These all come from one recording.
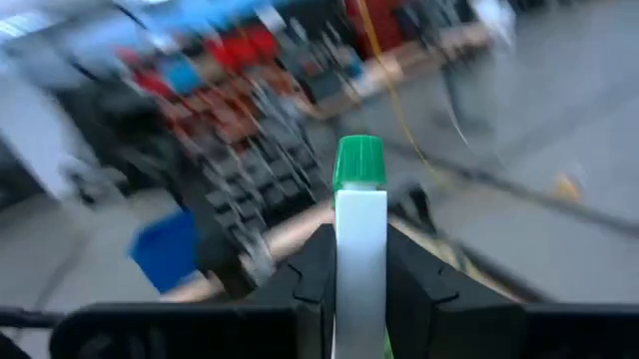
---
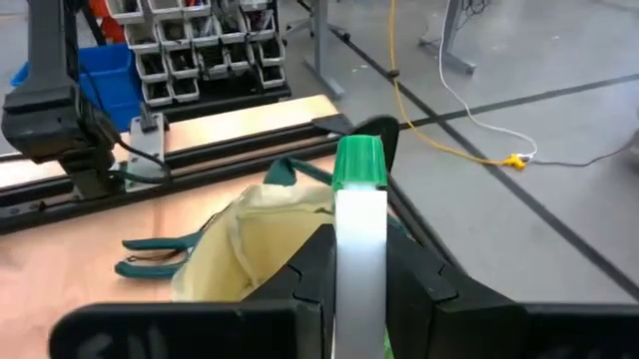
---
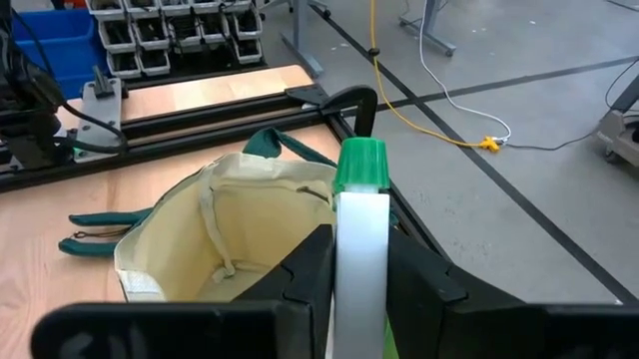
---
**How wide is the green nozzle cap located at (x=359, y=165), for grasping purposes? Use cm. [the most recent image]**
1.5 cm

